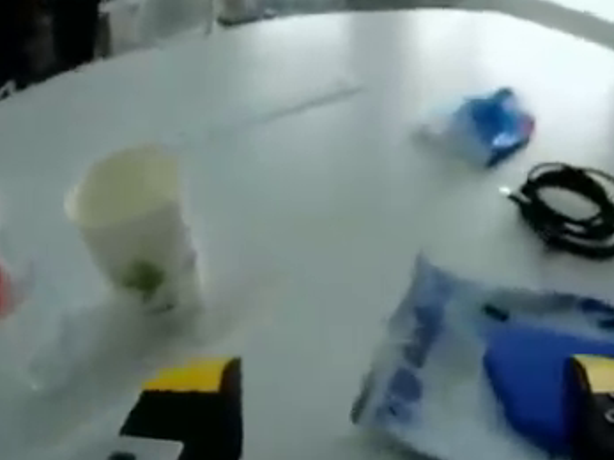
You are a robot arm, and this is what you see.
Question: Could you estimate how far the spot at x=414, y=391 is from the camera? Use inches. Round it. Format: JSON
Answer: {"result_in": 6}

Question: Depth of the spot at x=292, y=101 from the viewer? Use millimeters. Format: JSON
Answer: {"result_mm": 445}

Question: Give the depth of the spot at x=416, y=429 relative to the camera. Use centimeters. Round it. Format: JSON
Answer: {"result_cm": 14}

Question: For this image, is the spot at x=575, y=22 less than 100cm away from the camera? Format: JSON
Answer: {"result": false}

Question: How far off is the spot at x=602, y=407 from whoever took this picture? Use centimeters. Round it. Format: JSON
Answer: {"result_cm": 6}

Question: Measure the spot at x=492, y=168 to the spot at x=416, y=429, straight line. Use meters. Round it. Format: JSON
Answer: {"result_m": 0.26}

